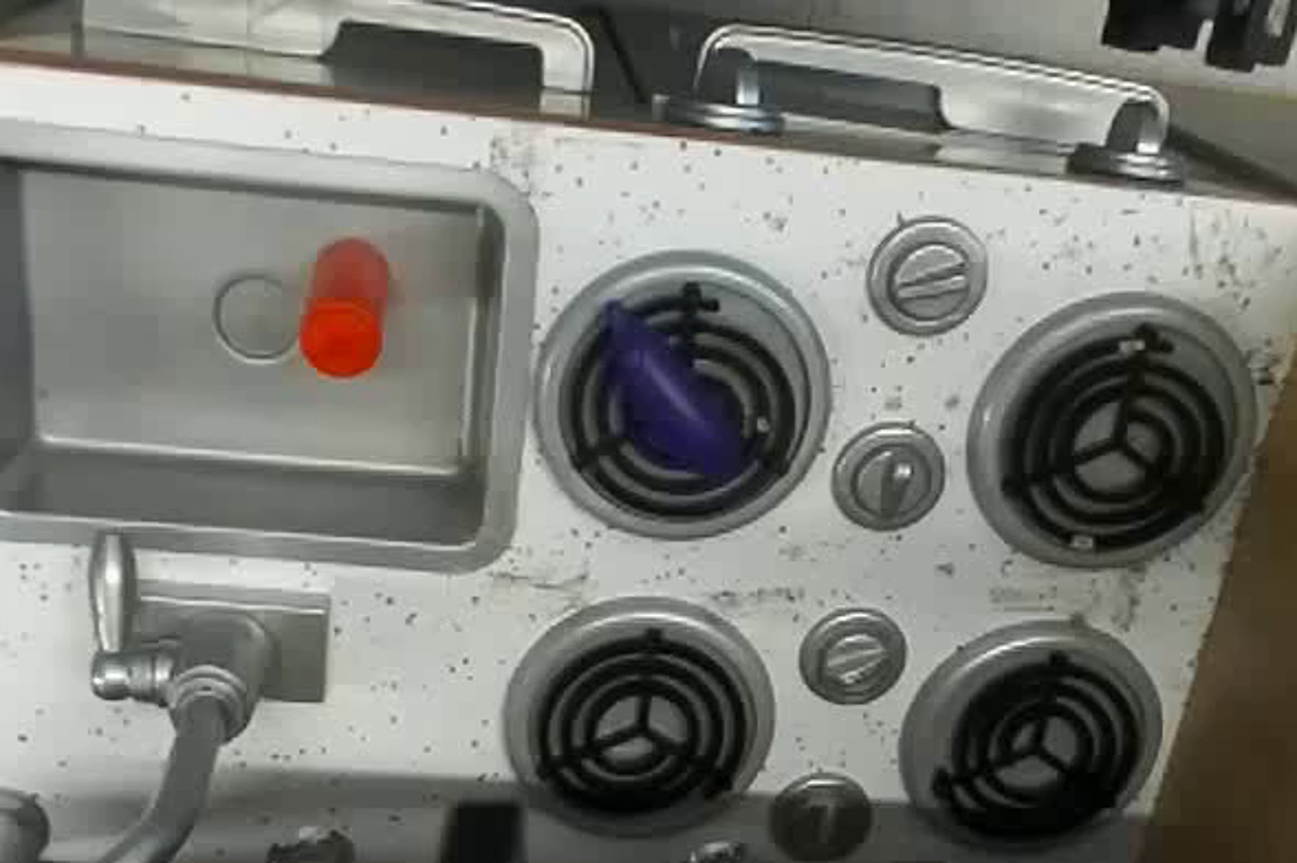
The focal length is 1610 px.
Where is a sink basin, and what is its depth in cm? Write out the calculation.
Location: (142, 417)
Opposite edges: (207, 548), (236, 148)
Apparent size = √((236 - 207)² + (548 - 148)²) = 401 px
Physical size ≈ 17.5 cm
Depth = focal length · physical size / apparent size = 1610 · 17.5 / 401 = 70.3 cm
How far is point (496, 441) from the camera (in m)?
0.721
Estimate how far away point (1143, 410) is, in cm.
72.8
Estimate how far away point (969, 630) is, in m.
0.778
